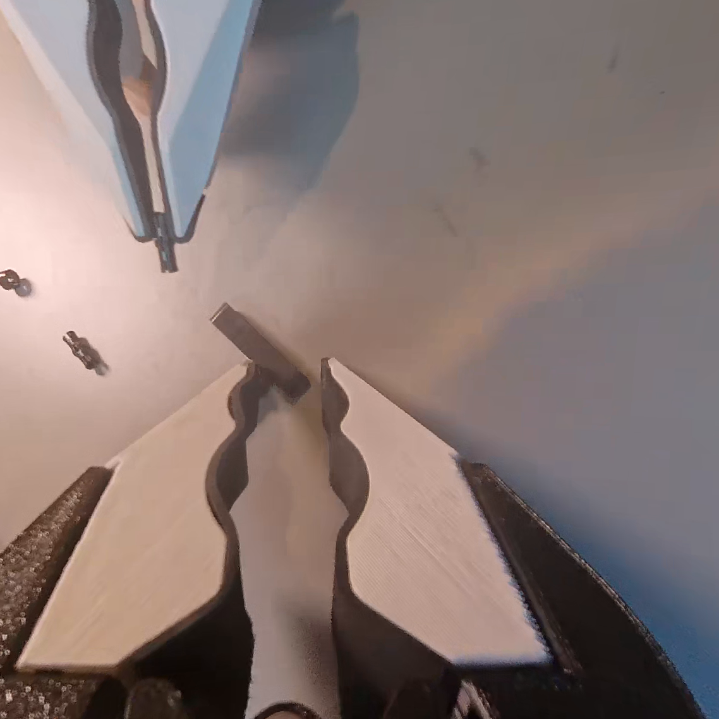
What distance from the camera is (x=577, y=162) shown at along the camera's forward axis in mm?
159

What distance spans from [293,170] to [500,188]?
2.60 inches

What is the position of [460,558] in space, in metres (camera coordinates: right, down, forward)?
(0.015, 0.031, 0.077)

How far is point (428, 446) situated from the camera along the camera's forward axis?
103 mm

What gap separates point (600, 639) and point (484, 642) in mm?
16

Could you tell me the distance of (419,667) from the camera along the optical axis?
63 mm

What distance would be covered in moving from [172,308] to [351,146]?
0.260 ft

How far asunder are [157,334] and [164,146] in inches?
2.56

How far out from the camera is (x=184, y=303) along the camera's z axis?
171 mm

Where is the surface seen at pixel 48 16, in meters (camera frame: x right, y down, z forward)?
(-0.071, -0.077, 0.117)

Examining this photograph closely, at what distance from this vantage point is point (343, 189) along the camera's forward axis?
0.17 m

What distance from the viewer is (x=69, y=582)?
6.5 cm

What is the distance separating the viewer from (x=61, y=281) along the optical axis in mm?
184

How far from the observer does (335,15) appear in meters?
0.19

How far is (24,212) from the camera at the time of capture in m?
0.20

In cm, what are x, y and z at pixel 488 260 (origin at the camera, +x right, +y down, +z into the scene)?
(3.5, -2.7, 15.5)
